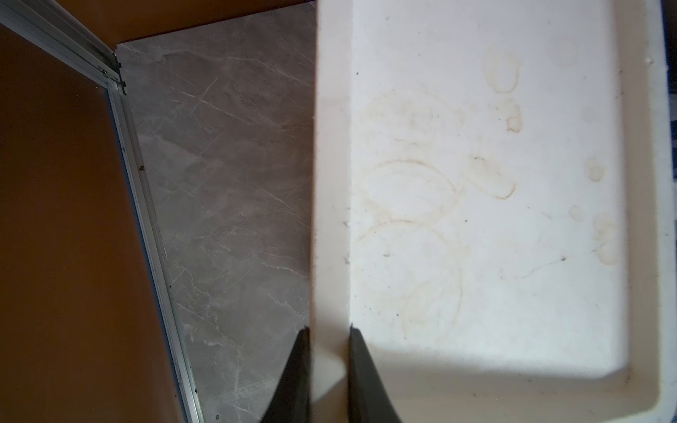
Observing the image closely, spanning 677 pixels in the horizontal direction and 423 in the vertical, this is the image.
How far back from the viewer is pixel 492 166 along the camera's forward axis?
0.127 meters

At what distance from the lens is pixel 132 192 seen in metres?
0.359

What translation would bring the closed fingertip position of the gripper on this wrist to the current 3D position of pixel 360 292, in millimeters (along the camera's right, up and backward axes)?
(13, 11, -23)

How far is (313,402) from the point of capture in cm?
6.5

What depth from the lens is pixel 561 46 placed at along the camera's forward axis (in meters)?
0.132

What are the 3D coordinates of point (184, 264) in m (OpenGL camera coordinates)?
(-0.222, -0.081, -0.354)

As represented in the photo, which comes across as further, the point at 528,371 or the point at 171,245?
the point at 171,245

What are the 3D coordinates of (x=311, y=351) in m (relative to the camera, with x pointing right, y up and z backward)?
(-0.007, -0.043, -0.075)

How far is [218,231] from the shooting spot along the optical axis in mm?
357

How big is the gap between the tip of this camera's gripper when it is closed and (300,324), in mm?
290

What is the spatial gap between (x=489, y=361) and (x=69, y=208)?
0.420 m

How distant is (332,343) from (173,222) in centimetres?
36.4

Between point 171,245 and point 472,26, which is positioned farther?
point 171,245

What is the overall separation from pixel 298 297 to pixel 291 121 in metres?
0.253

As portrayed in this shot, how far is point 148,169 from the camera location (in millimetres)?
358

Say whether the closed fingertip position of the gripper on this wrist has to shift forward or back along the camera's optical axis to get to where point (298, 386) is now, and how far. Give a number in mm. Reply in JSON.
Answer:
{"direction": "back", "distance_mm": 34}

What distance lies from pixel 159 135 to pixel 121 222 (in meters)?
0.131

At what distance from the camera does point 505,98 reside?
129 millimetres

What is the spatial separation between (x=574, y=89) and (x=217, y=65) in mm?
420

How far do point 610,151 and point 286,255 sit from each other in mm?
336

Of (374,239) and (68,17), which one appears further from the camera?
(68,17)

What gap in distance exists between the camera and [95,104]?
340 mm

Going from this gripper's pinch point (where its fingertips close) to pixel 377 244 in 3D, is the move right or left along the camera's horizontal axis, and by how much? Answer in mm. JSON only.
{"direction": "right", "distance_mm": 22}

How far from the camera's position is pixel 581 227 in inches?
5.11

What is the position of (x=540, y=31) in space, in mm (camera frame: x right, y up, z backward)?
(116, 92, -132)
